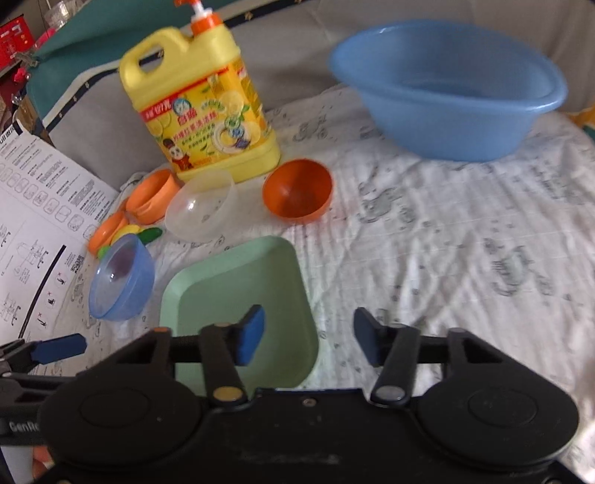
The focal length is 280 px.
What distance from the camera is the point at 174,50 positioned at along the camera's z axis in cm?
21.8

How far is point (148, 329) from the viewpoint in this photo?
0.783 ft

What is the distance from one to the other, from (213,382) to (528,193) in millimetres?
281

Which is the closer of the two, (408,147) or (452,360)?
(452,360)

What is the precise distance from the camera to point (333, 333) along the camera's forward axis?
18.9 centimetres

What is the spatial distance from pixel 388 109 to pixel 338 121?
0.13 metres

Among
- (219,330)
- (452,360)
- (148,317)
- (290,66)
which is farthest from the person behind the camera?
(290,66)

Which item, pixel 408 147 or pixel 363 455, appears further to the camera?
pixel 408 147

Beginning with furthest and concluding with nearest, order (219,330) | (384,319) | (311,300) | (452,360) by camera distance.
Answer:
1. (311,300)
2. (384,319)
3. (219,330)
4. (452,360)

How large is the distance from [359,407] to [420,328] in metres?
0.14

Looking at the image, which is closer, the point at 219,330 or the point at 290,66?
the point at 219,330

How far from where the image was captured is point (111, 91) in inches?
15.02

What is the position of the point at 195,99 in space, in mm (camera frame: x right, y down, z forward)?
(-125, -162, 258)

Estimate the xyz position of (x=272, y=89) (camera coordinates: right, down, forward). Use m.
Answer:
(-0.058, -0.249, 0.388)

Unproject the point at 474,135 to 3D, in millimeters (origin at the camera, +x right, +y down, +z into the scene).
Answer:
(149, -99, 201)

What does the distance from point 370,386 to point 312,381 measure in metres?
0.04

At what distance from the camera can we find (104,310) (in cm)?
24.1

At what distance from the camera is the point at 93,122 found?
435mm

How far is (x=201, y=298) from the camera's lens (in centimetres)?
24.4

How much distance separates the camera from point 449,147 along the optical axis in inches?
9.11

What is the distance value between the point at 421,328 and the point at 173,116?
0.33 meters

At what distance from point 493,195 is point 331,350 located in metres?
0.20

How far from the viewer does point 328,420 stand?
0.05 meters
